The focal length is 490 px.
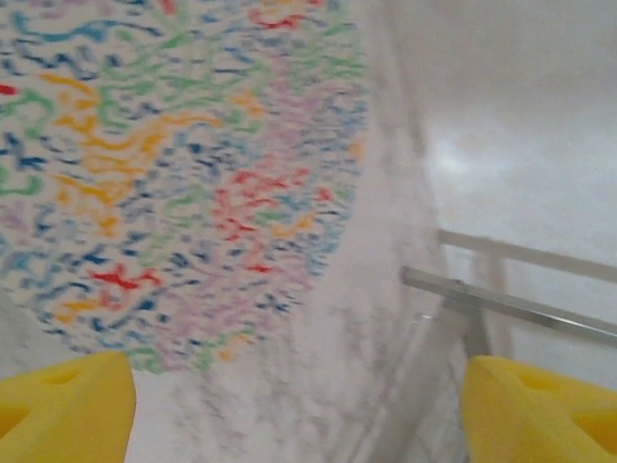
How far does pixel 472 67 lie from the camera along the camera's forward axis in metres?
0.375

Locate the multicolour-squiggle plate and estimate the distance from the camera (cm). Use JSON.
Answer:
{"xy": [156, 141], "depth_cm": 21.6}

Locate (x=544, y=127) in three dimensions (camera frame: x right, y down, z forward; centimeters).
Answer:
(18.0, -7.9, 37.9)

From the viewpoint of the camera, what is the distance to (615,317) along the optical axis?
492 millimetres

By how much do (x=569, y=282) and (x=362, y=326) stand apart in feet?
0.717

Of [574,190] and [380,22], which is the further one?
[574,190]

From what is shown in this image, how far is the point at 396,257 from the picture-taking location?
46.7 centimetres

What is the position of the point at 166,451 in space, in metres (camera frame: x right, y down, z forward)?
(-0.081, 0.125, 0.277)

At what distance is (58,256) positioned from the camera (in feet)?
0.618

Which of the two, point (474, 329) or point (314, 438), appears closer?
point (314, 438)

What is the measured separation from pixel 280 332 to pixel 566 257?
11.54 inches

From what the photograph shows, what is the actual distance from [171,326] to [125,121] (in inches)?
4.01

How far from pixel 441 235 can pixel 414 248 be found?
0.209 ft

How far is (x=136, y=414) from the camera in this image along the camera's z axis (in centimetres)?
25.6

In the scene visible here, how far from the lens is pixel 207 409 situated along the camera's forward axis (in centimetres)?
29.8

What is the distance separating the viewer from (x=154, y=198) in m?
0.220

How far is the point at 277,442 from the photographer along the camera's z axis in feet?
1.202
